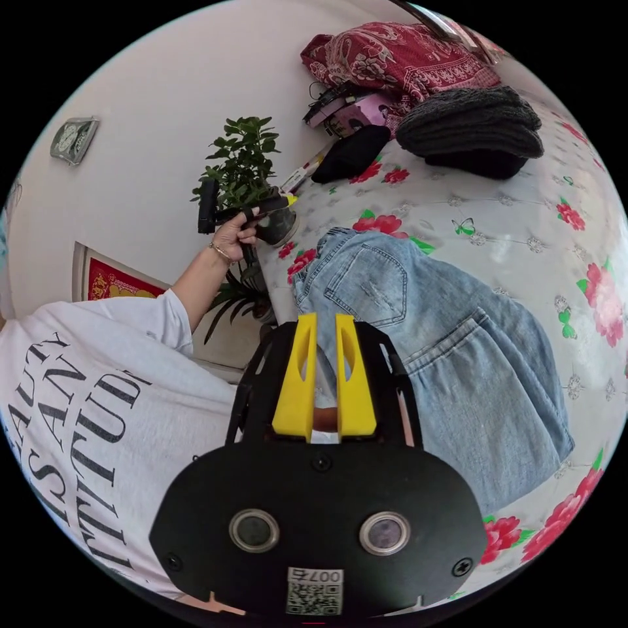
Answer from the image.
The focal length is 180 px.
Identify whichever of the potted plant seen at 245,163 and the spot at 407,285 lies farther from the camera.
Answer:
the potted plant seen at 245,163
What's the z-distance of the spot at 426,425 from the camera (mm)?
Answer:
about 188 mm
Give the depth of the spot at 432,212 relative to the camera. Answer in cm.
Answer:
about 29.7 cm
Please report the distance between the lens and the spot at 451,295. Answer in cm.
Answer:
about 21.8 cm
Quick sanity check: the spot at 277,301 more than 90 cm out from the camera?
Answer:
no
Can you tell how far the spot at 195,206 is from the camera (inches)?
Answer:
about 30.1 in
